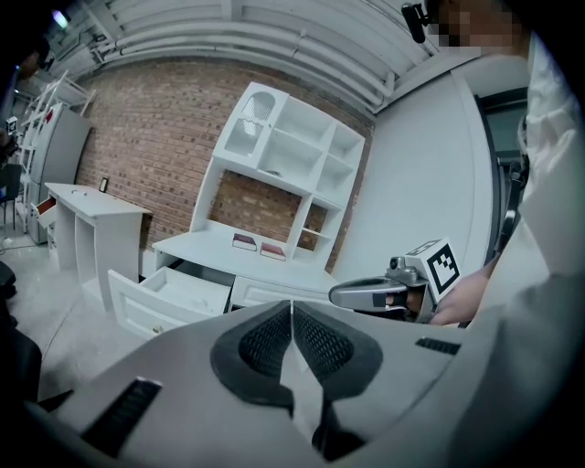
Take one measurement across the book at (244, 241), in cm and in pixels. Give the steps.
Actual size ≈ 15.0 cm
Edges: (233, 239), (255, 244)
Apparent size = √((255 - 233)² + (244 - 239)²) = 23 px
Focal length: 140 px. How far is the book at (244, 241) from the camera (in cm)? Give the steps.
Depth = focal length × actual size / apparent size = 140 × 15.0 / 23 = 91.3 cm
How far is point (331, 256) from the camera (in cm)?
140.9
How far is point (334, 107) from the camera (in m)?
1.186
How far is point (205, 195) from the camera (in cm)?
84.5
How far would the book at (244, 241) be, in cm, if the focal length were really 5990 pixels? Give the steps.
Depth = focal length × actual size / apparent size = 5990 × 15.0 / 23 = 3906.5 cm
